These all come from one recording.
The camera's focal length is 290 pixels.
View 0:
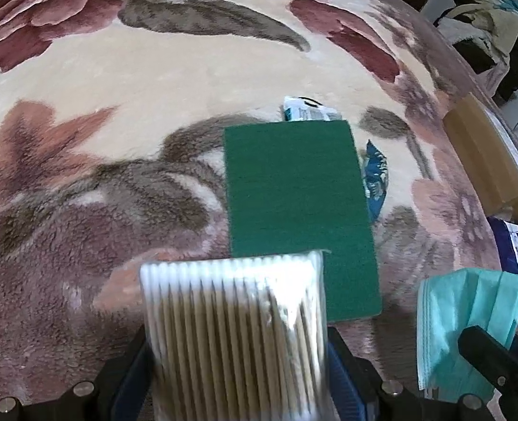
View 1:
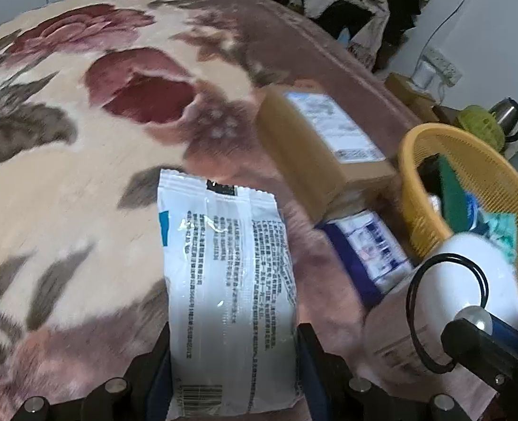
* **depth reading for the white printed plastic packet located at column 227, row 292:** 9.7 cm.
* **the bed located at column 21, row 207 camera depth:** 25.4 cm.
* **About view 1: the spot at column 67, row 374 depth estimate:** 18.6 cm.
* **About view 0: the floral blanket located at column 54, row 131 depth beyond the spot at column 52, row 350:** 7.4 cm.
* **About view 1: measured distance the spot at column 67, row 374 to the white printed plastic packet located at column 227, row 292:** 21.3 cm.
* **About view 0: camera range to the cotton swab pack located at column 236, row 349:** 9.4 cm.
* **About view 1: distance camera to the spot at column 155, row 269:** 25.8 cm.
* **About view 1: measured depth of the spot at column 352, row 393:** 6.7 cm.
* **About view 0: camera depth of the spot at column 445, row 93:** 44.3 cm.
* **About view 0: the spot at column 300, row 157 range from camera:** 21.0 cm.
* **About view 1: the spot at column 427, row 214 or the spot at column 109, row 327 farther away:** The spot at column 427, row 214.
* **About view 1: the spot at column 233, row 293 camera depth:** 9.8 cm.
